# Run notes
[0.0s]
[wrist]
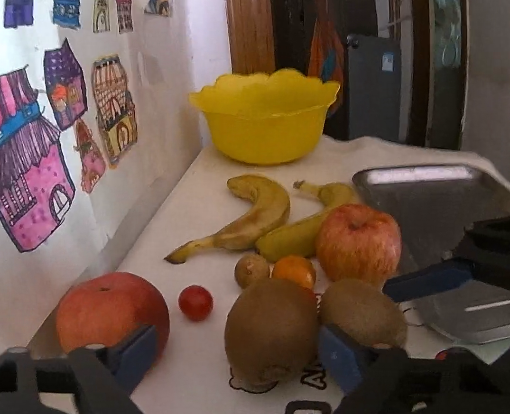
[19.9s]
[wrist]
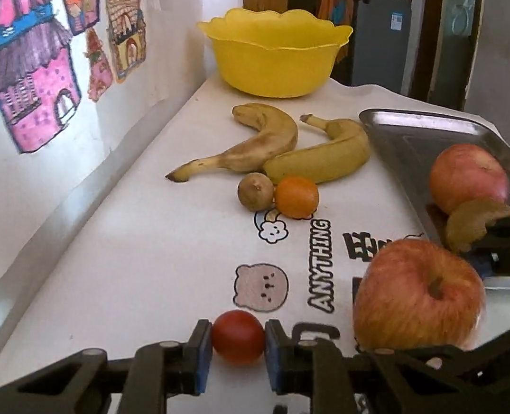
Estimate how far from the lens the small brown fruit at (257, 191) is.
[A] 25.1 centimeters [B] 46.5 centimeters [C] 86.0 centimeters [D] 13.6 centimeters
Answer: A
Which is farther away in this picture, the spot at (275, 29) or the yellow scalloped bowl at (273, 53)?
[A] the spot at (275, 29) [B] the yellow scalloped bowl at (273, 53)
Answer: A
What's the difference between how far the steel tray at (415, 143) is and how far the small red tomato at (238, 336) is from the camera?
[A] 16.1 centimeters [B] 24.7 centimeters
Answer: B
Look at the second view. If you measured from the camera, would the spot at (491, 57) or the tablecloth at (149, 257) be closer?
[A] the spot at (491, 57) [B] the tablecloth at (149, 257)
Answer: B
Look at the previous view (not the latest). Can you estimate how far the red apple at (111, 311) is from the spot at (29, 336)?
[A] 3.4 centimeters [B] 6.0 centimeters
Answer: B
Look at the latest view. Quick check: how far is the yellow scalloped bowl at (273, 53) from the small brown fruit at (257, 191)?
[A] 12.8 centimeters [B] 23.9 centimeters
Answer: B
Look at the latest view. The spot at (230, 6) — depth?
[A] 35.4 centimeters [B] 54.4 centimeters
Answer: B
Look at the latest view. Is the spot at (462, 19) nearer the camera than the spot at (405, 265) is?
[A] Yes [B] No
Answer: B
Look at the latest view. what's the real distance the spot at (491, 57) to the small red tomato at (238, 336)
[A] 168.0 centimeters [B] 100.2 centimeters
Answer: A
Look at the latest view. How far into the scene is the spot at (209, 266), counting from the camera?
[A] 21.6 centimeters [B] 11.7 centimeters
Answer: A
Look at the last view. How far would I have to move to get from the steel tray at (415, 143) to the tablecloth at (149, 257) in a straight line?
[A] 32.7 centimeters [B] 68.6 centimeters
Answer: A
